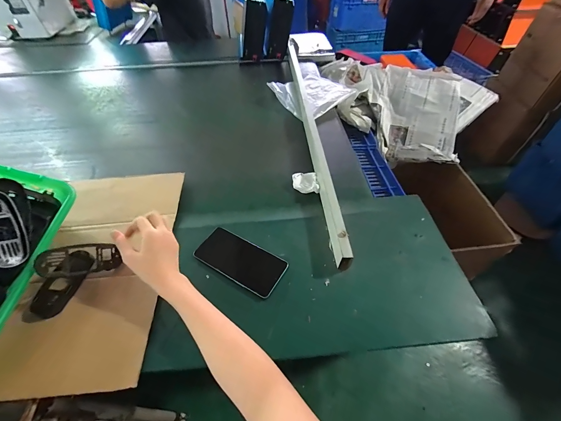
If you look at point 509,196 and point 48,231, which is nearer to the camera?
point 48,231

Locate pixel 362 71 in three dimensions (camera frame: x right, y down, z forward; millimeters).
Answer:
(283, -483, 908)

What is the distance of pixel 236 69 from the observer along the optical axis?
1.06 meters

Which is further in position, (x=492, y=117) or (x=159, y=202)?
(x=492, y=117)

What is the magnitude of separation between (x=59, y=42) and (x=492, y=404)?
2.49 meters

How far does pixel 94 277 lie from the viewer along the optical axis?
45.1 centimetres

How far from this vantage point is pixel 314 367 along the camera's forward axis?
38.46 inches

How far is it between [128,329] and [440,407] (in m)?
1.12

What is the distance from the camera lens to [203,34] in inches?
48.79

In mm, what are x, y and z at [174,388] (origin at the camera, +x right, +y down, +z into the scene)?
(-307, 513, 746)

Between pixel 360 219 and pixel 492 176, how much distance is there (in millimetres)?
1540

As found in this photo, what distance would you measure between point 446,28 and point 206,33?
3.992 feet

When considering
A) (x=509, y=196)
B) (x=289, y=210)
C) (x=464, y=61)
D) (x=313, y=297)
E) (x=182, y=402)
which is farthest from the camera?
(x=464, y=61)

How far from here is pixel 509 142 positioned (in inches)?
59.37

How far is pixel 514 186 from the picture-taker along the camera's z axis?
1.41 meters

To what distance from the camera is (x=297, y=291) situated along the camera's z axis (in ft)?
1.42

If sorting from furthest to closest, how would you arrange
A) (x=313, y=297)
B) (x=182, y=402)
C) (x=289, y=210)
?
1. (x=182, y=402)
2. (x=289, y=210)
3. (x=313, y=297)

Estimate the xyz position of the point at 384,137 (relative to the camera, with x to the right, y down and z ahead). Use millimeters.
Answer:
(356, -252, 901)

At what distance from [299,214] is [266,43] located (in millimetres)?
787

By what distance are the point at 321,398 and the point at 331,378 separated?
0.08m

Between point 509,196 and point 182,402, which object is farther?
point 509,196

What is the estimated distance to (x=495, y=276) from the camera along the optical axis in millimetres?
1132

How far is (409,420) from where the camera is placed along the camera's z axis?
88.4 centimetres
